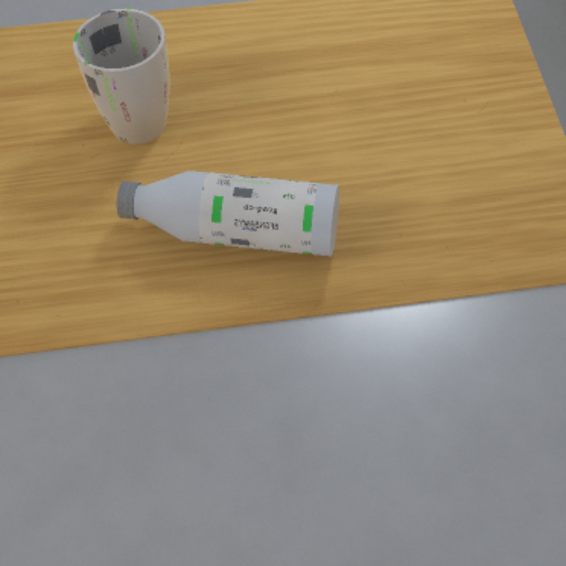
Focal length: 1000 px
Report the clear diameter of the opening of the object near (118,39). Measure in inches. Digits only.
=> 3
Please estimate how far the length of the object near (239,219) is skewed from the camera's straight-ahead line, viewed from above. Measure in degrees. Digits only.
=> 77
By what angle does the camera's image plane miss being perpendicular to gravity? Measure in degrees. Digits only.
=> 34
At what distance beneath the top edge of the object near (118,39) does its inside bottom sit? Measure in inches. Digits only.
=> 4
